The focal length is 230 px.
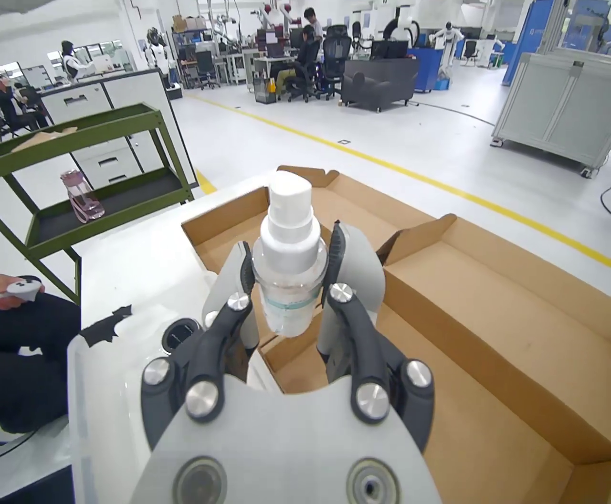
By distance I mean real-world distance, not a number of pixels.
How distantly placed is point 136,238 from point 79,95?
1403 millimetres

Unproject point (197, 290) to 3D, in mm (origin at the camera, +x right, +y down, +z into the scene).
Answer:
(-188, 94, 424)

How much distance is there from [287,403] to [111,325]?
334 millimetres

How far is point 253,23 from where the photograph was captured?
15.818ft

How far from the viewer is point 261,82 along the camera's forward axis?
366.0 cm

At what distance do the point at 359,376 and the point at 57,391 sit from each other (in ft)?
2.61

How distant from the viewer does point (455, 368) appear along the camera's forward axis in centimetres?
28.6

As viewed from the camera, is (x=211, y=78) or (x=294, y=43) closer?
(x=294, y=43)

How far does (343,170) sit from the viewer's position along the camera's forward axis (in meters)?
1.88

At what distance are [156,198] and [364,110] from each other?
10.324ft

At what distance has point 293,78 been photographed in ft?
11.87

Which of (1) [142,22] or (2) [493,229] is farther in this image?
(1) [142,22]

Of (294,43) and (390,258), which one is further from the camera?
(294,43)

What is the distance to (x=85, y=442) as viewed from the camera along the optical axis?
199 millimetres

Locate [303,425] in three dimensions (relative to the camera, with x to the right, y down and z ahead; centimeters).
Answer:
(0.1, 4.4, 5.2)

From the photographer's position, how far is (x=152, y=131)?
1083 mm

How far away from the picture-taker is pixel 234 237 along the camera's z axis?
20.35 inches

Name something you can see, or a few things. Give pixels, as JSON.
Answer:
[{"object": "green cart", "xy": [90, 182]}, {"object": "small clear spray bottle", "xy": [289, 268]}]
